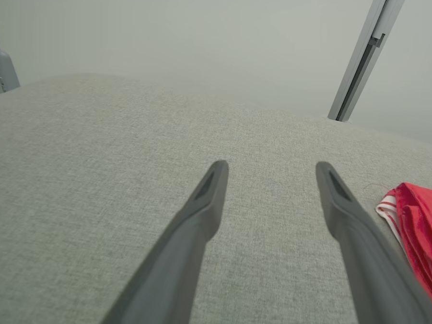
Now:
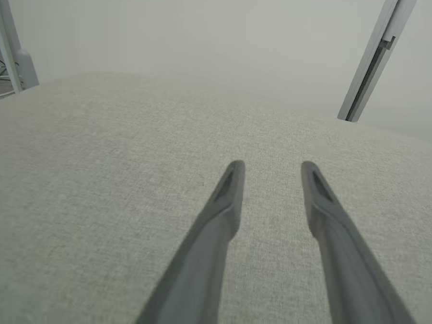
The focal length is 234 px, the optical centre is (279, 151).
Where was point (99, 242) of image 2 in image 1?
[69, 262]
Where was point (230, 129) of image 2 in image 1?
[215, 133]
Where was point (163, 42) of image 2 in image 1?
[148, 41]
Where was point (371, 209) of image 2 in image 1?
hidden
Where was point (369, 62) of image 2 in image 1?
[359, 59]
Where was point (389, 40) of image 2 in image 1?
[378, 37]
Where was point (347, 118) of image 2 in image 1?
[338, 117]
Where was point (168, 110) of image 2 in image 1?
[149, 114]
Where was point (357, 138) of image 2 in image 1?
[346, 139]
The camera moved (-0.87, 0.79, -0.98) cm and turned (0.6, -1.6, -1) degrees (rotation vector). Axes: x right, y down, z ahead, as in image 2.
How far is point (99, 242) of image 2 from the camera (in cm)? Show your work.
Same point in image 1: (69, 262)
Lens distortion: too large to triangulate
Estimated depth ~ 15.4 cm
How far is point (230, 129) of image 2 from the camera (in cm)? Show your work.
Same point in image 1: (215, 133)
Lens distortion: small
Corrected for the turn = (215, 133) rotated by (-0.6, 1.6, 1) degrees = (222, 135)
Shift in x = 222 - 230 = -8 px, too small to triangulate
Estimated depth ~ 30.4 cm
